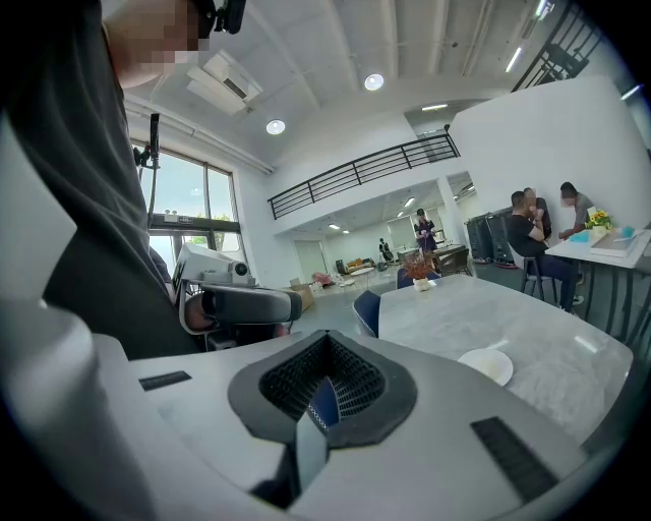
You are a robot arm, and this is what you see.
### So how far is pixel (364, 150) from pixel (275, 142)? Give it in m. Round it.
3.0 m.

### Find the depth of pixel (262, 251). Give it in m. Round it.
4.3 m.

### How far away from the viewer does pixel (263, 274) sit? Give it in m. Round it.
4.1 m.

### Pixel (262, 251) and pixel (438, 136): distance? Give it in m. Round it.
6.3 m.

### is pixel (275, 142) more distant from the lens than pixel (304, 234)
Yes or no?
No.

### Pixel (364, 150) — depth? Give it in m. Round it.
4.0 m.

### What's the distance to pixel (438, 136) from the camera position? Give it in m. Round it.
3.3 m.

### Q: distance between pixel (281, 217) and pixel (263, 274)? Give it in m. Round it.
2.1 m.

